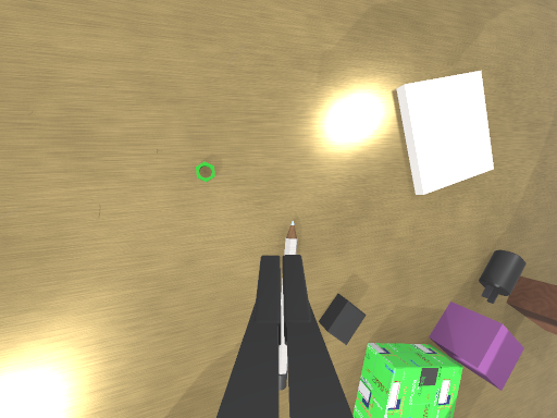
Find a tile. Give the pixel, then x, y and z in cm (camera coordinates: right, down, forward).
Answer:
(445, 130), at (17.0, -8.0, 23.3)

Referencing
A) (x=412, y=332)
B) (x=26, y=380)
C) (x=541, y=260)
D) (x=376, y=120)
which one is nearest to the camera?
(x=26, y=380)

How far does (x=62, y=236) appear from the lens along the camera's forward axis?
5.87 inches

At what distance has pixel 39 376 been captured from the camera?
0.491ft

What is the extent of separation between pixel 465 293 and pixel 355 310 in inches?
6.64

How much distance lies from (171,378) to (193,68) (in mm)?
233

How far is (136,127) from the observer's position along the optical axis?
158mm

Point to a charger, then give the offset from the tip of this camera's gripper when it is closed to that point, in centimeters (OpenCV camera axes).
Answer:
(500, 274), offset (24.8, 4.9, 15.6)

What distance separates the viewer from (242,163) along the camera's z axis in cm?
18.2

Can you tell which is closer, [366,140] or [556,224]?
[366,140]

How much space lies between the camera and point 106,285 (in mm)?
158

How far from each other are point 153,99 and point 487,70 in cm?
35.0

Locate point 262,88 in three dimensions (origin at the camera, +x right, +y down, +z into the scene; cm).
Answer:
(-1.3, -9.6, 18.3)

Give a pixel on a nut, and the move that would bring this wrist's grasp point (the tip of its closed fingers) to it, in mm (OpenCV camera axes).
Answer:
[205,164], offset (-55, -57, 67)

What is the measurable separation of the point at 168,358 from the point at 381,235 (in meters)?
0.21

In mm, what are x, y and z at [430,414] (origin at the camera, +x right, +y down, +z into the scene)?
(141, 190, 212)

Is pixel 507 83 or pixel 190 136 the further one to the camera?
pixel 507 83

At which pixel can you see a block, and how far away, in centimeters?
[342, 319], 19.6 centimeters

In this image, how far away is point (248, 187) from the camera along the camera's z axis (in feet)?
0.60

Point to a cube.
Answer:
(478,343)

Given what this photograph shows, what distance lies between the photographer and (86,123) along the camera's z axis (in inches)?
5.89

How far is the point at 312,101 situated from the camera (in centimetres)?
19.7
